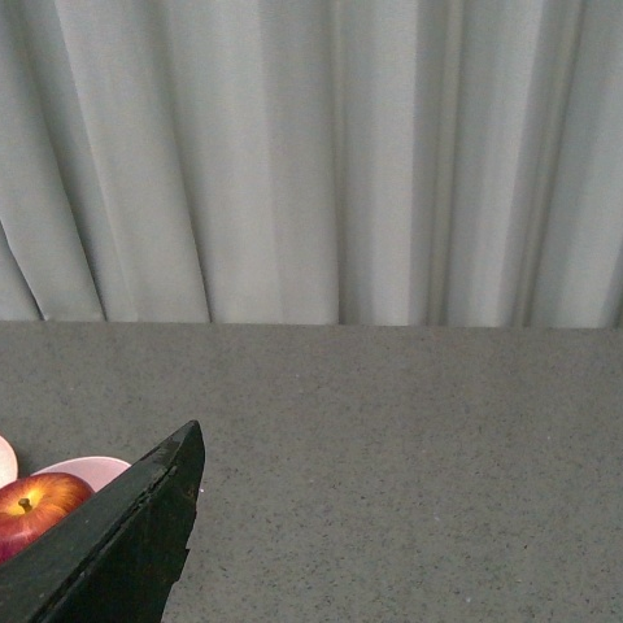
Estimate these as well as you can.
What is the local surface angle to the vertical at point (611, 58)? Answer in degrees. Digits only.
5

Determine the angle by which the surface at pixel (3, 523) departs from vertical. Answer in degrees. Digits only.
70

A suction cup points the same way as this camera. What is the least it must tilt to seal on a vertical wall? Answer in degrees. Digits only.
30

